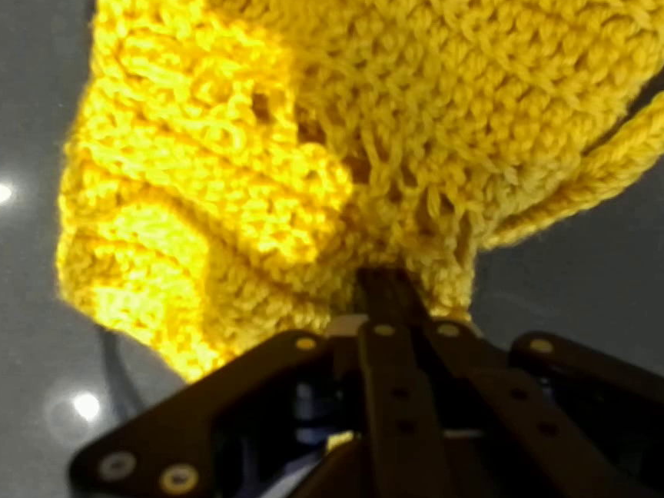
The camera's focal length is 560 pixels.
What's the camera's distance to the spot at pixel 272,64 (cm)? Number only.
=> 15.8
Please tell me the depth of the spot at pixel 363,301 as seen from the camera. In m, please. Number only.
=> 0.156
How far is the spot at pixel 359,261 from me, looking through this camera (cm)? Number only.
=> 16.1
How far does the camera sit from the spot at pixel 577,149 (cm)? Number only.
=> 15.4
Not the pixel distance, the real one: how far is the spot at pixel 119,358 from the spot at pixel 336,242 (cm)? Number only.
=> 11.6
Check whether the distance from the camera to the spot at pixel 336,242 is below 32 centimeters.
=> yes
